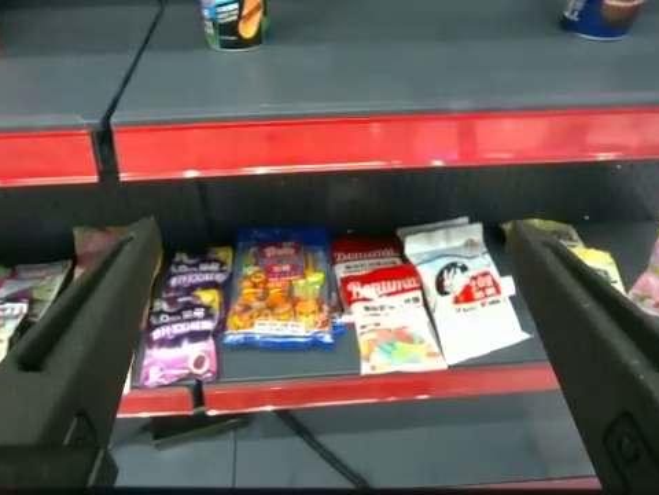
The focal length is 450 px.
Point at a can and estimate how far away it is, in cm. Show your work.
Location: (231, 39)
Edges: (205, 25), (267, 25)
Size in pixels = 267 - 205 = 62 px
True size ~ 5.9 cm
Distance = focal length * true size / size in pixels = 450 * 5.9 / 62 = 42.8 cm
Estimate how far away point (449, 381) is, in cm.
65.4
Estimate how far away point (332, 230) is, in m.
0.823
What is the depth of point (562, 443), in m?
0.975
